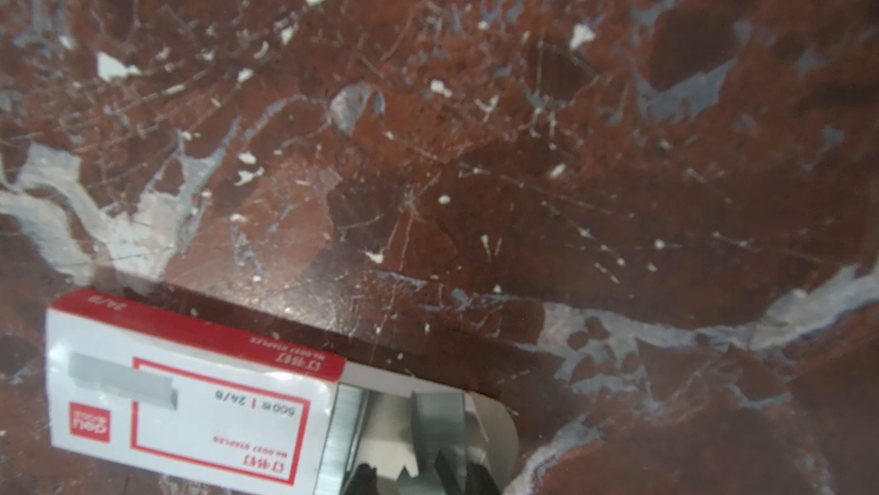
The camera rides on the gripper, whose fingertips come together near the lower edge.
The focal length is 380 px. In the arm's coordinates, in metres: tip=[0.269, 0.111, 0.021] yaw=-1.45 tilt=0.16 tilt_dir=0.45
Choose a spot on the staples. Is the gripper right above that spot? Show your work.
Staples: at (343, 432)
Spot straight below the gripper: (412, 478)
Error right in the image ≈ -0.018 m
Error up in the image ≈ 0.009 m
Image right, in the arm's axes = (cos(yaw), sin(yaw)) = (cos(-1.45), sin(-1.45)) = (0.121, -0.993)
Image up, in the arm's axes = (-sin(yaw), cos(yaw)) = (0.993, 0.121)
Move = error right × image right + error up × image up = -0.018 × (0.121, -0.993) + 0.009 × (0.993, 0.121) = (0.007, 0.019) m
Goal = tip + move = (0.269, 0.111) + (0.007, 0.019) = (0.276, 0.130) m
Distance to move = √(0.007² + 0.019²) = 0.02025 m
Lined up (within 0.02 m)? 0.02025 ≥ 0.02, so no
